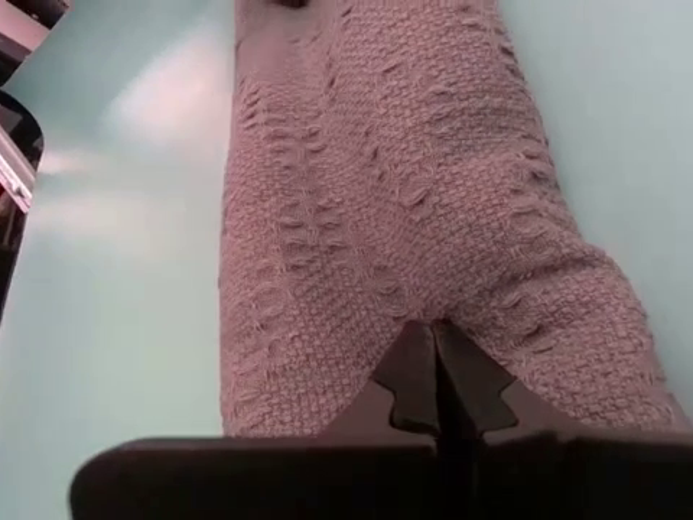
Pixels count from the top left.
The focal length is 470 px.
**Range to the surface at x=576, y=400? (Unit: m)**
0.097

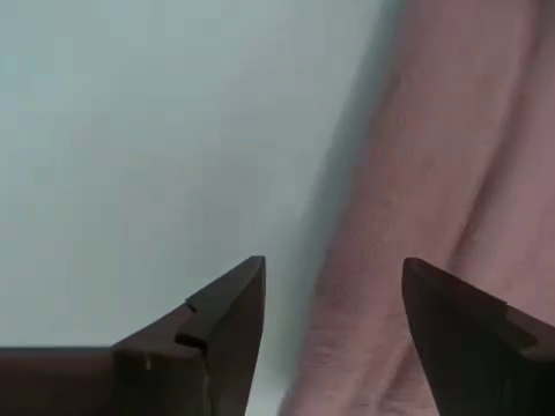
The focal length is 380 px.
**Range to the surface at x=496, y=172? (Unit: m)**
0.181

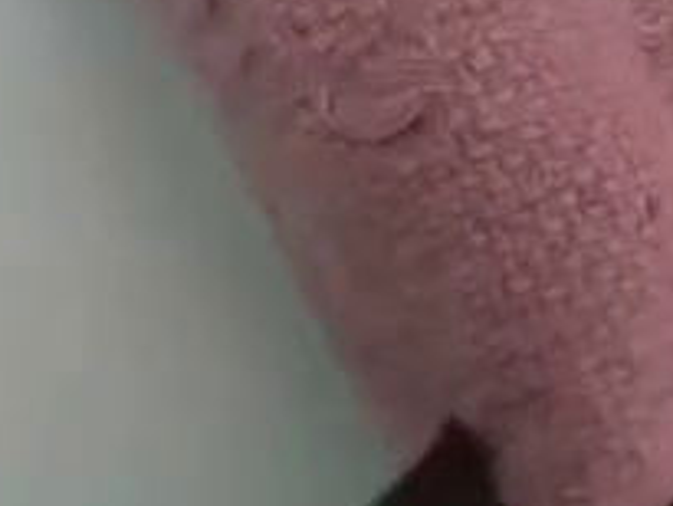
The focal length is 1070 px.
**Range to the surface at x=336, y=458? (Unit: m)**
0.145

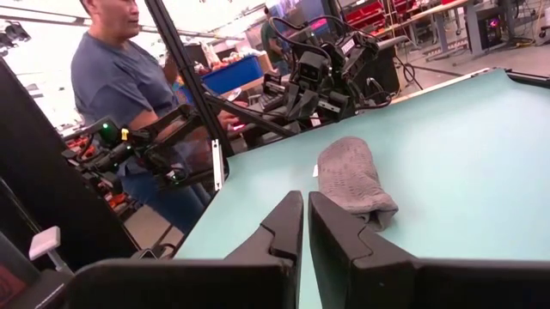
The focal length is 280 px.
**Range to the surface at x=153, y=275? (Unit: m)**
0.035

